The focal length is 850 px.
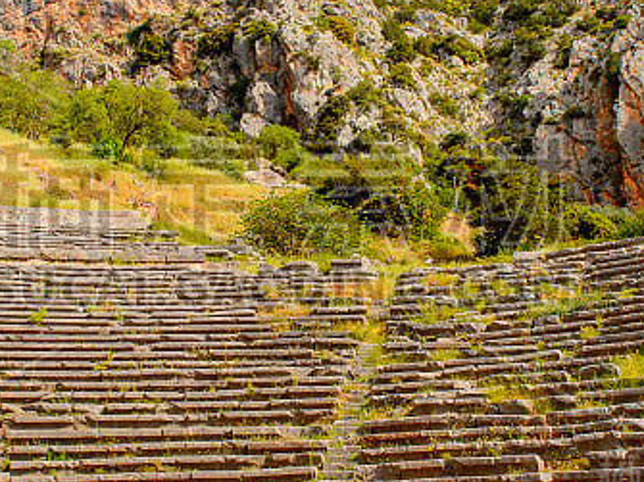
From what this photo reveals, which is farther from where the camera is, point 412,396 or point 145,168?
point 145,168

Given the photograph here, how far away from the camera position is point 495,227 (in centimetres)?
4566

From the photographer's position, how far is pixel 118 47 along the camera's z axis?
63336 mm

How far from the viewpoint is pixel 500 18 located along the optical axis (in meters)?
71.1

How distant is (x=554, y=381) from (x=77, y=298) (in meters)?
10.5

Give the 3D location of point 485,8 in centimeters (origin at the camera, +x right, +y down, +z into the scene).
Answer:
(1396, -2008, 7405)

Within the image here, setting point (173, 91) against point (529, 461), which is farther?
point (173, 91)

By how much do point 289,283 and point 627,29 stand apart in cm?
3583

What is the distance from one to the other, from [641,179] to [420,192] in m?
12.7

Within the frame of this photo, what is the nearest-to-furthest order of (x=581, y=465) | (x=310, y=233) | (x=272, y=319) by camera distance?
1. (x=581, y=465)
2. (x=272, y=319)
3. (x=310, y=233)

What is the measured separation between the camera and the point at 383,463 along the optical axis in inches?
480

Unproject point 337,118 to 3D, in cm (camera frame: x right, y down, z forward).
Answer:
(89, -771, 5326)

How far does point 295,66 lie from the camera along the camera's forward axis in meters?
55.5

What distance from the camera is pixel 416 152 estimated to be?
5191cm

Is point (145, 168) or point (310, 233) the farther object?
point (145, 168)

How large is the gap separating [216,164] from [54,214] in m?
16.2

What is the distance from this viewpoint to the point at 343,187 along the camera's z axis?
4156cm

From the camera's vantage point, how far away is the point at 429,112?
191ft

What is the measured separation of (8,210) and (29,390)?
34.0 feet

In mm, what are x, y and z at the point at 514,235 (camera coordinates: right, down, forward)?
(9585, -314, 43513)

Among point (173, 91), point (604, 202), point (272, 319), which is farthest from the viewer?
point (173, 91)

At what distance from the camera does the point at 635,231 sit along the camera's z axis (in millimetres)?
30518

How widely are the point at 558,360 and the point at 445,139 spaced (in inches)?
1657
